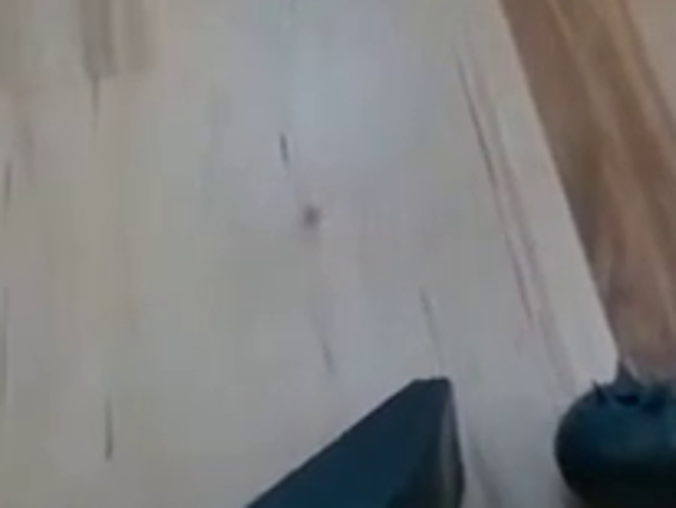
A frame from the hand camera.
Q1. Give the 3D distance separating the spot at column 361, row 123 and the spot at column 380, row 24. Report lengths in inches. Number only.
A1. 0.7

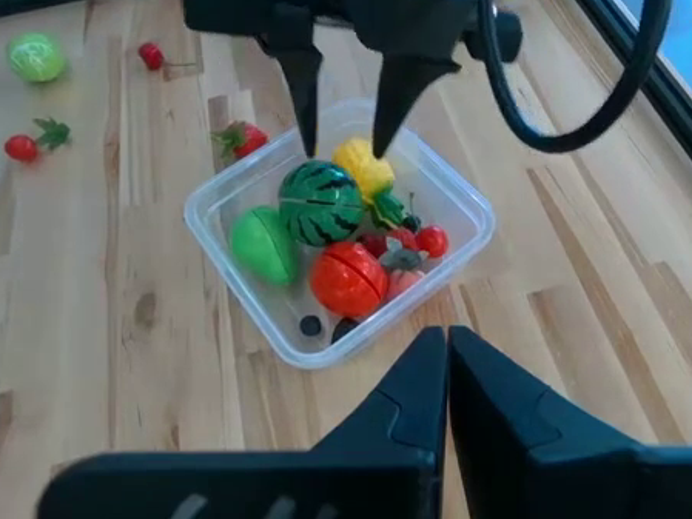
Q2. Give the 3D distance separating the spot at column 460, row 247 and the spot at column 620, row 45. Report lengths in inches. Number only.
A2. 10.8

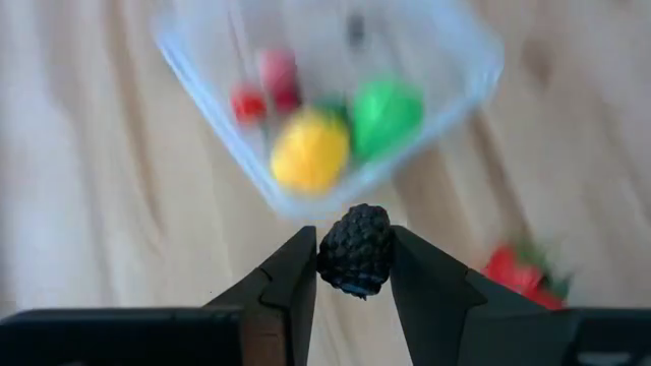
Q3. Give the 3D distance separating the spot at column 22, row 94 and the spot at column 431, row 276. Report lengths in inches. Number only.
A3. 14.3

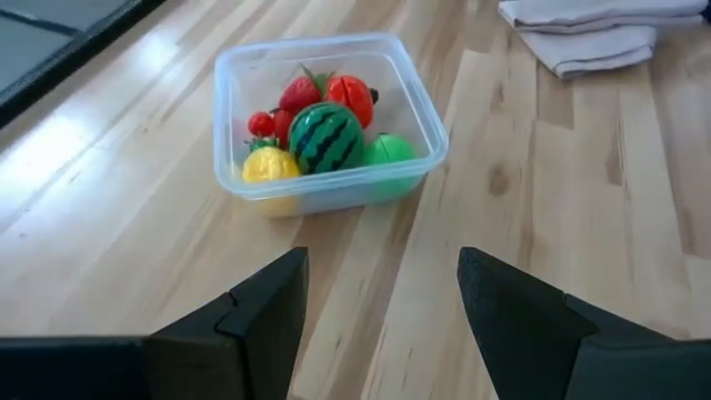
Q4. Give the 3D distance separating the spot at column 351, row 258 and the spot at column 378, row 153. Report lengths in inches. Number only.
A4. 3.4

